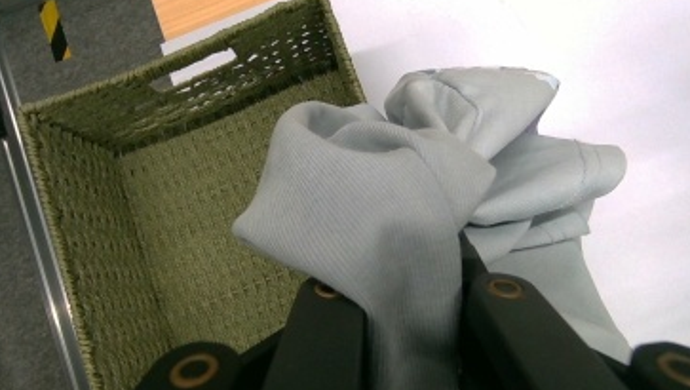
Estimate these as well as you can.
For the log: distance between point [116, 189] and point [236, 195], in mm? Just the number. 118
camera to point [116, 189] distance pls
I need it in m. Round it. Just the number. 0.41
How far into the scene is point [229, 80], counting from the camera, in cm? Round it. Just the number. 38
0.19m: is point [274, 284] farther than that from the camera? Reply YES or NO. YES
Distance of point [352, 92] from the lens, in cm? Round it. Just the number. 33
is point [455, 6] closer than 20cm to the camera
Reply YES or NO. NO
